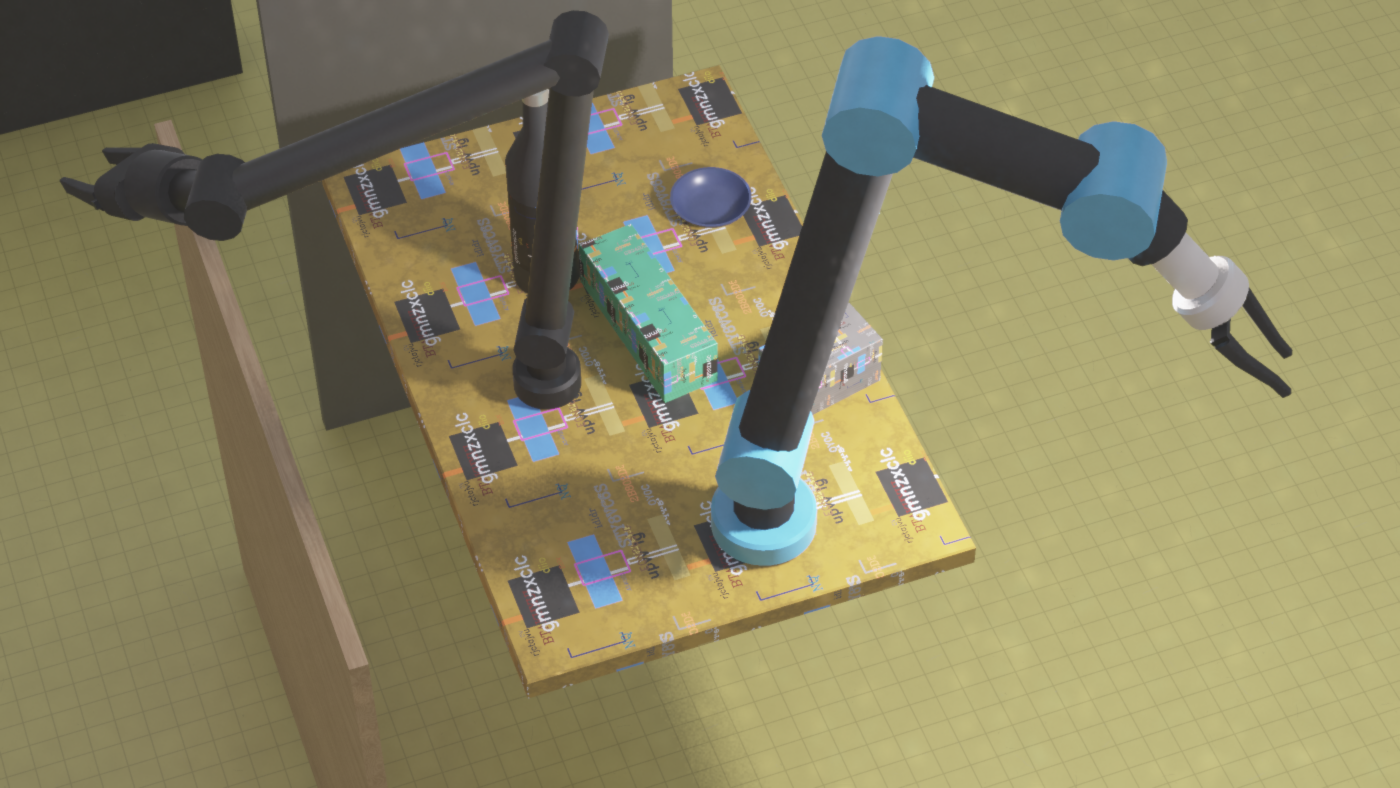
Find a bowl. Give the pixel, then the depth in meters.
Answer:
(710, 197), 3.628 meters

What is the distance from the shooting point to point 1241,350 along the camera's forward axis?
288.5 cm

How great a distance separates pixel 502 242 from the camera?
3.590 metres

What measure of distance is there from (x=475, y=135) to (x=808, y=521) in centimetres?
72.1

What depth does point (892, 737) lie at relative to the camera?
157.81 inches

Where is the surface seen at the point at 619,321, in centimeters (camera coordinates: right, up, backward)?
(-9.0, 8.1, -347.1)

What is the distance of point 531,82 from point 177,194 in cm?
36.5

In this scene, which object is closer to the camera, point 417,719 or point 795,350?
point 795,350

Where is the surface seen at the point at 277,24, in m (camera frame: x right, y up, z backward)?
(-0.512, 0.448, -3.751)

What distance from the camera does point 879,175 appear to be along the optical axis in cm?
280.7

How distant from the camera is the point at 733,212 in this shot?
3611 mm

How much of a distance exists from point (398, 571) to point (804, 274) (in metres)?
1.373

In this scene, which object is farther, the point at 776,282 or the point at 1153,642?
the point at 1153,642

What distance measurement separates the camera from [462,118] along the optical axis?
3024 mm

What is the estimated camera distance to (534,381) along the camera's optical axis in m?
3.409

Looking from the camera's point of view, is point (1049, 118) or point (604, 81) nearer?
point (604, 81)

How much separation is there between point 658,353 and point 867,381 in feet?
0.781

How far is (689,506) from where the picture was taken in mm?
3340
